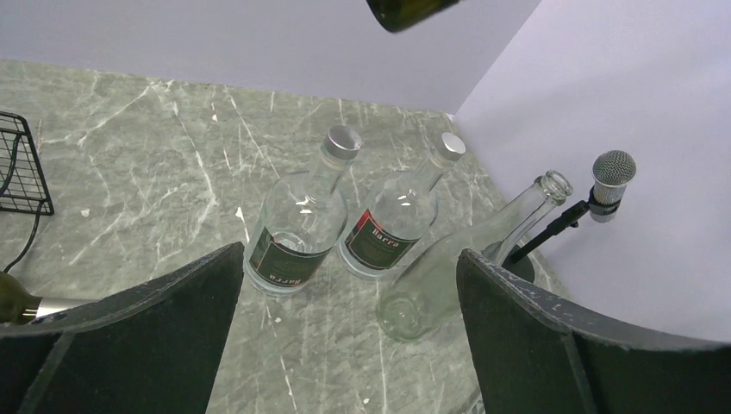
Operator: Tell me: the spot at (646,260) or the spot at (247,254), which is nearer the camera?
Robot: I'd say the spot at (247,254).
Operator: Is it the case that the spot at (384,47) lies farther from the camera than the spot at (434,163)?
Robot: yep
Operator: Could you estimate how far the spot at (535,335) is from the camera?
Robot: I'd estimate 81 millimetres.
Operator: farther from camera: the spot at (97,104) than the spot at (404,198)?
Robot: yep
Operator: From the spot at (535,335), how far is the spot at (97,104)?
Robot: That's roughly 643 millimetres.
